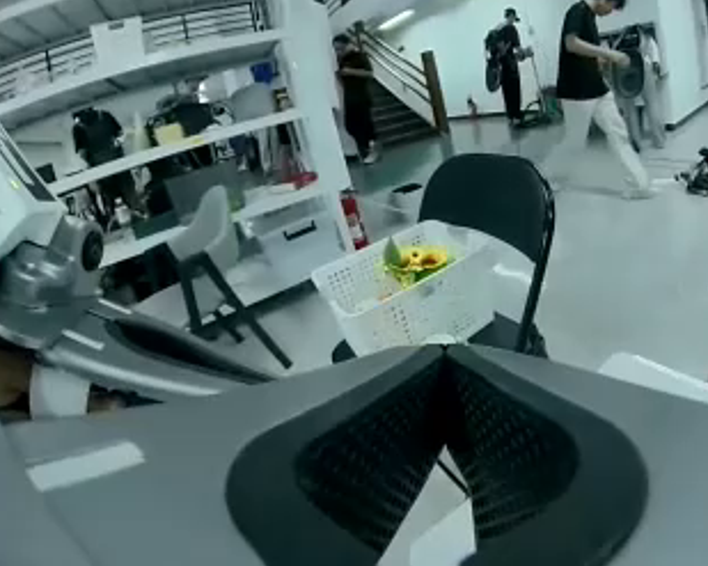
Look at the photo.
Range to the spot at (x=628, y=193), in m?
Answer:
1.83 m
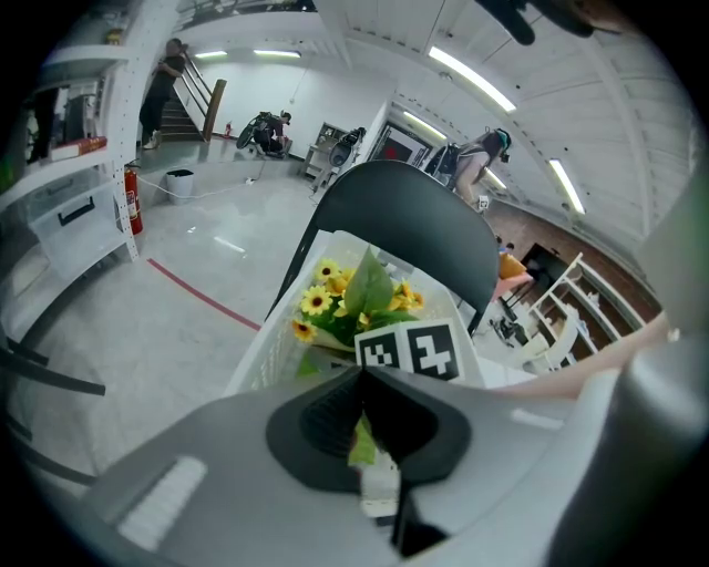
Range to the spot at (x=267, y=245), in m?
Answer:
1.15 m
